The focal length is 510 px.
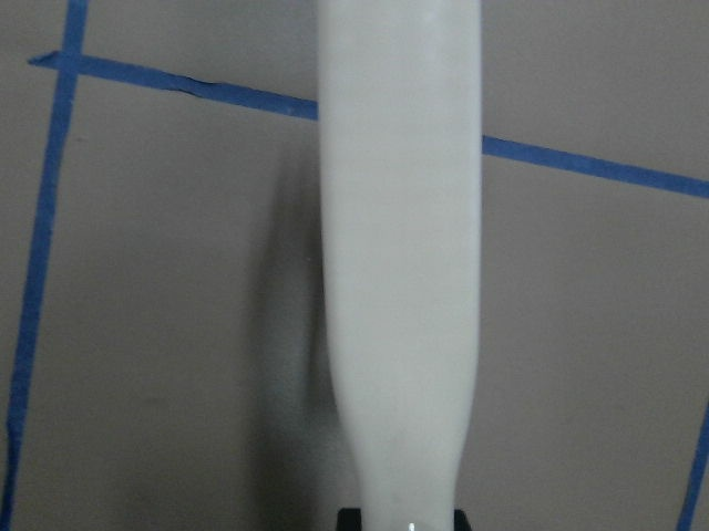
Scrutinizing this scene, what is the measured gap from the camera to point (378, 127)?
0.117 meters

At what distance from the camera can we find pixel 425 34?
0.117 meters

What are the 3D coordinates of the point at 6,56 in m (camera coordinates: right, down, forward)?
(-0.173, -0.103, 0.252)

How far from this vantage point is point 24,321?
0.267 m

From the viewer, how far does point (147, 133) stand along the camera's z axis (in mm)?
265

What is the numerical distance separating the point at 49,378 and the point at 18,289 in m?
0.050

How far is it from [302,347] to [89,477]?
13.6 cm

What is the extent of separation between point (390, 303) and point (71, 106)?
22.5cm

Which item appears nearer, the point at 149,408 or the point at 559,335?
the point at 149,408

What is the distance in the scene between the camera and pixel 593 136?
0.291 m

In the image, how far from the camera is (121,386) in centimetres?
27.7

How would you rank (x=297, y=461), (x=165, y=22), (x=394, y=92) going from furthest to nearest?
(x=297, y=461)
(x=165, y=22)
(x=394, y=92)

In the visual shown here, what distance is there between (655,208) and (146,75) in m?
0.292

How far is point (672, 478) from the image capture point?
12.73 inches

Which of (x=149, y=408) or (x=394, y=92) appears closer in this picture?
(x=394, y=92)

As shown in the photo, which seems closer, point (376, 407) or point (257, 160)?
point (376, 407)

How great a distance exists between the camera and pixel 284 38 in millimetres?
267

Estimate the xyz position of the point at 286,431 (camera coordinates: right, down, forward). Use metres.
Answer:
(-0.039, 0.096, 0.290)

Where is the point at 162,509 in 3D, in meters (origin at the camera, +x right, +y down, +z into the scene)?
(-0.109, 0.138, 0.287)

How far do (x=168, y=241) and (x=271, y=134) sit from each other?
3.11 inches

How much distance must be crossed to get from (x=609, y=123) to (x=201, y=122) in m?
0.226

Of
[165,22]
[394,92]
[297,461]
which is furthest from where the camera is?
[297,461]

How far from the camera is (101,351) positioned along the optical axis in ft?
0.898
